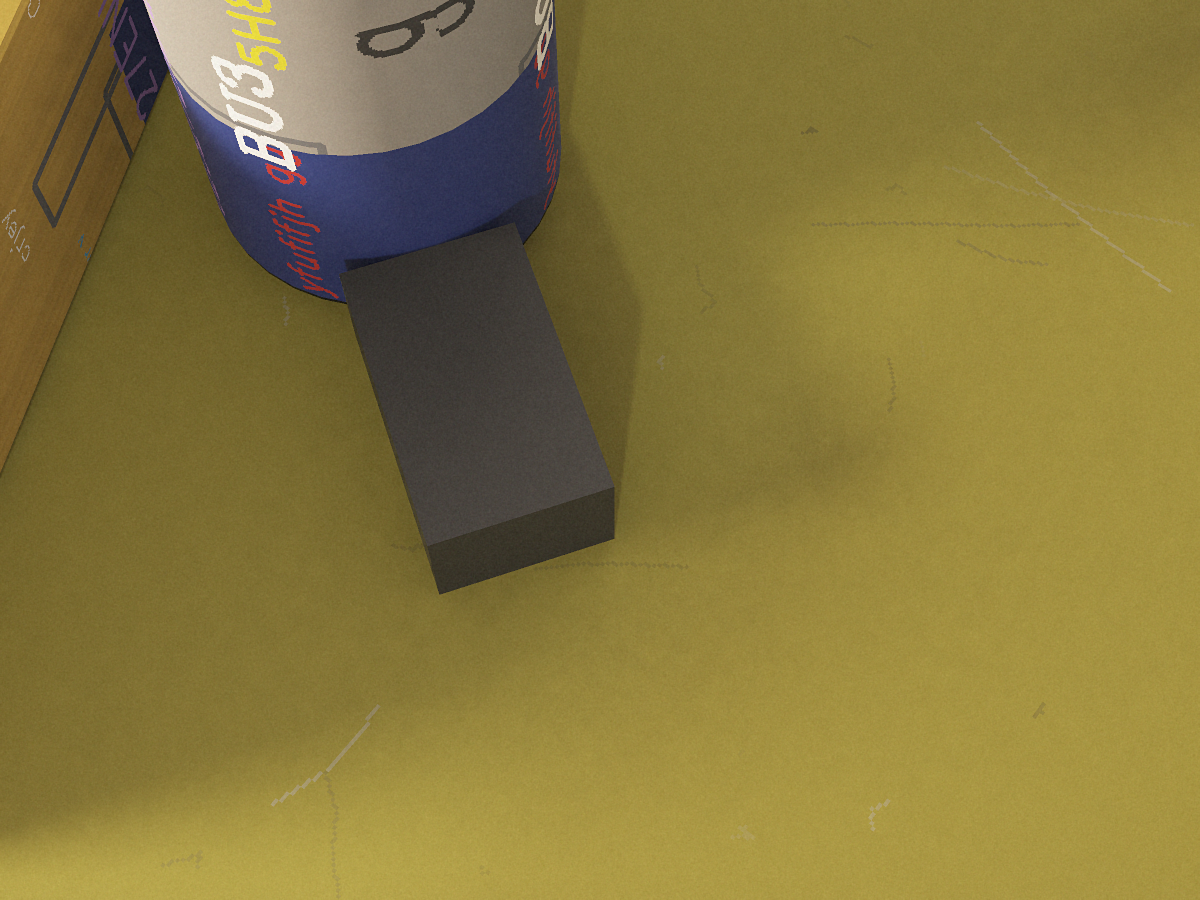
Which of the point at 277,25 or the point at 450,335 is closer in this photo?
the point at 277,25

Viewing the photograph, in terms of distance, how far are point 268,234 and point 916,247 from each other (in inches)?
4.71

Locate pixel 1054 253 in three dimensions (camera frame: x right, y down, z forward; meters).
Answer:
(0.085, -0.037, 0.337)

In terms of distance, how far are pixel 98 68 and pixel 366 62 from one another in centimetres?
8.0

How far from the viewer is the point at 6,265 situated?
0.301 metres

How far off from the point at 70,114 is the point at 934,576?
170 mm

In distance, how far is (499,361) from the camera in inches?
11.91

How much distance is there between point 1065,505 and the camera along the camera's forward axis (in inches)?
12.39

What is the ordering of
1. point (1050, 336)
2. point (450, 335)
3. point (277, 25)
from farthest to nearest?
point (1050, 336) → point (450, 335) → point (277, 25)

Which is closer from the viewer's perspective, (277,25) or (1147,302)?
(277,25)

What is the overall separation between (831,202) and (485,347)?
80 millimetres

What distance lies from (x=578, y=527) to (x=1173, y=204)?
13.3 cm

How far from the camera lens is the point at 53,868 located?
289 mm

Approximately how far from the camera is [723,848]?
290 mm

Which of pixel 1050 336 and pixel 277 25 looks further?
pixel 1050 336

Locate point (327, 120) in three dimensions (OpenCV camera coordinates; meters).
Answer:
(-0.042, -0.051, 0.276)

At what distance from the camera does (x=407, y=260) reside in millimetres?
311

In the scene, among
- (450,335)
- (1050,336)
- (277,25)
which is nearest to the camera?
(277,25)

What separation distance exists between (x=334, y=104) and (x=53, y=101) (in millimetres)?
63

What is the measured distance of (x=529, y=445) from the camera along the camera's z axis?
0.296m

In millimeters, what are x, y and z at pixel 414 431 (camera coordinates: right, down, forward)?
(-31, -3, 297)

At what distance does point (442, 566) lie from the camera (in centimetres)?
29.8

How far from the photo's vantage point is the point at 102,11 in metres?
0.317
